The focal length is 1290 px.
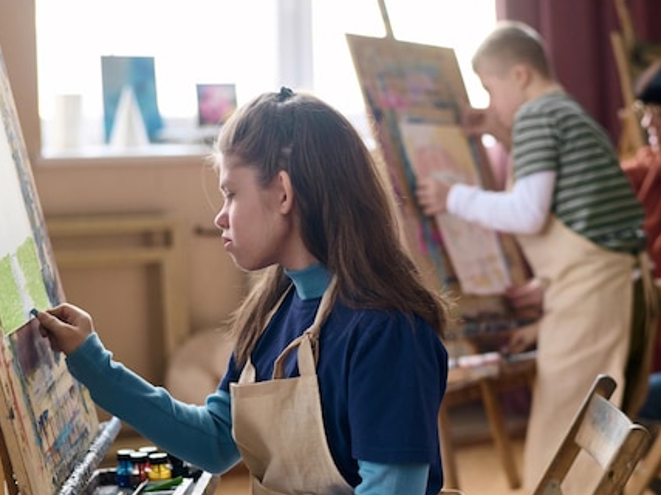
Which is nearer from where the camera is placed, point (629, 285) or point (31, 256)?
point (31, 256)

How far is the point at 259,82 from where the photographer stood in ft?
14.5

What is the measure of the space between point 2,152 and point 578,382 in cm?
147

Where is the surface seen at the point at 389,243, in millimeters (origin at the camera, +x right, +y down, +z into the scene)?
(70, -5, 1526)

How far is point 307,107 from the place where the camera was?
1533 millimetres

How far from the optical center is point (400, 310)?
1472mm

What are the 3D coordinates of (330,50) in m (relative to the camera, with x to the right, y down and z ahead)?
(0.00, -0.68, 4.48)

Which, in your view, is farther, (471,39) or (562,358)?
(471,39)

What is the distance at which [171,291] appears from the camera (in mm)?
4019

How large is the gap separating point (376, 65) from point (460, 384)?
0.72m

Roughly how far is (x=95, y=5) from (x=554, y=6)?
1.54 meters

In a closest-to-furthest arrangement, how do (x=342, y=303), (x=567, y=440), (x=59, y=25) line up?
(x=342, y=303), (x=567, y=440), (x=59, y=25)

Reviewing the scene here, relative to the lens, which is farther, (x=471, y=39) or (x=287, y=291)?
(x=471, y=39)

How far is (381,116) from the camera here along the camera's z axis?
9.21ft

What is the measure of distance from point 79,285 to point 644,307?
1.89 m

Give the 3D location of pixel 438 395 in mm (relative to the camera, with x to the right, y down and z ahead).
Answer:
(124, 170, 1477)

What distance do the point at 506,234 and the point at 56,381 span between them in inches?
60.6

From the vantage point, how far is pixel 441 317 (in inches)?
59.6

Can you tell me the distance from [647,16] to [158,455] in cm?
344

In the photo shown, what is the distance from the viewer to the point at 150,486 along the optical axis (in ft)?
5.40

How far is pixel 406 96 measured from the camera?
2.90m

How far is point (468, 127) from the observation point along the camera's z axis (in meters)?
3.06

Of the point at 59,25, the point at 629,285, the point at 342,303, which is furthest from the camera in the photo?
the point at 59,25
